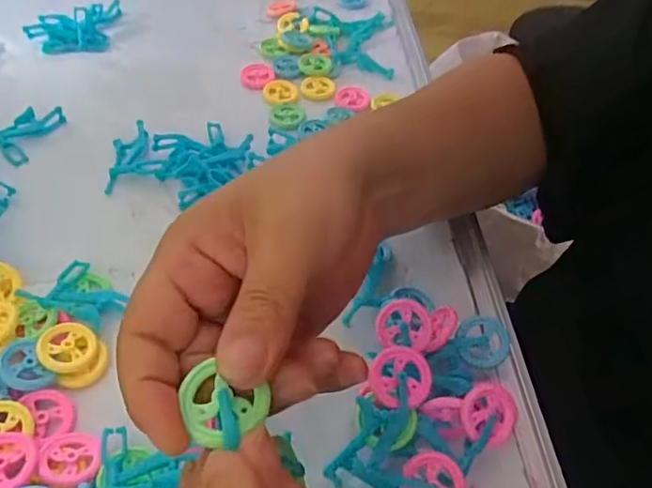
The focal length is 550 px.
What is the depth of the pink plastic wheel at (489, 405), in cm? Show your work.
Opposite edges: (489, 381), (489, 447)
Actual size ~ 3.3 cm
Size in the image = 447 - 381 = 66 px
Distance = focal length * actual size / size in the image = 550 * 3.3 / 66 = 27.5 cm
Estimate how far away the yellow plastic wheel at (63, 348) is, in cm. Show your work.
Opposite edges: (36, 348), (98, 348)
Actual size ~ 3.4 cm
Size in the image = 98 - 36 = 62 px
Distance = focal length * actual size / size in the image = 550 * 3.4 / 62 = 30.2 cm
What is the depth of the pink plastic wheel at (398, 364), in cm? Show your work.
Opposite edges: (366, 380), (432, 380)
Actual size ~ 3.2 cm
Size in the image = 432 - 366 = 66 px
Distance = focal length * actual size / size in the image = 550 * 3.2 / 66 = 26.7 cm
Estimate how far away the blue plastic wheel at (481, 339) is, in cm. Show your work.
Opposite edges: (452, 340), (509, 340)
Actual size ~ 3.2 cm
Size in the image = 509 - 452 = 57 px
Distance = focal length * actual size / size in the image = 550 * 3.2 / 57 = 30.9 cm
